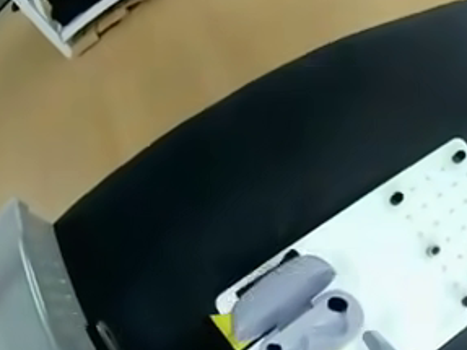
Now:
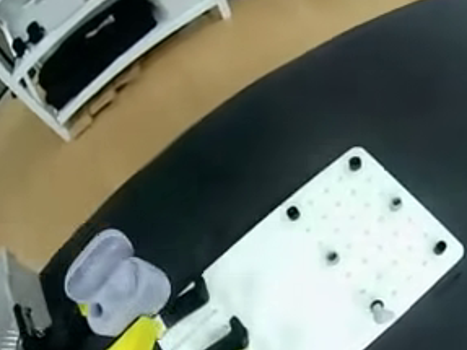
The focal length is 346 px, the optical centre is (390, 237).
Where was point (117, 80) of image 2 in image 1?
out of view
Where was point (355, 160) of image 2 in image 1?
[460, 153]
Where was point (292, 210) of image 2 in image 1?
[397, 196]
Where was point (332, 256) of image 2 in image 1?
[435, 249]
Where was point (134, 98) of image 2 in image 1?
[147, 19]
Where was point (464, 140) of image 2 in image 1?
out of view
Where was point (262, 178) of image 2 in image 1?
[359, 152]
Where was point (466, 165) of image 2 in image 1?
out of view
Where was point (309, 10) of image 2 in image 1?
out of view
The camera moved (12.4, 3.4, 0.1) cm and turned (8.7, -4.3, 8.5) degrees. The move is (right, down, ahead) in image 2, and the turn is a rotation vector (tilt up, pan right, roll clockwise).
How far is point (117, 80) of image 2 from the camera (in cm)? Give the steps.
Match in image 1: out of view, so can't triangulate
Depth ≈ 128.5 cm
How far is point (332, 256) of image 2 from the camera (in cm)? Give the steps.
Match in image 1: (435, 249)
Lens distortion: small
Without the rotation = (435, 249) rotated by (-8.7, 4.3, -8.5) degrees = (468, 294)
Parallax in x = 468 - 332 = 136 px
Pixels from centre = 468 - 390 = 78 px
Depth = (focal length · move right - pixels from centre · move ahead) / parallax = (346 · 12.4 - 78 · 0.1) / 136 = (4290.4 - 7.8) / 136 = 4282.6 / 136 = 31.5 cm
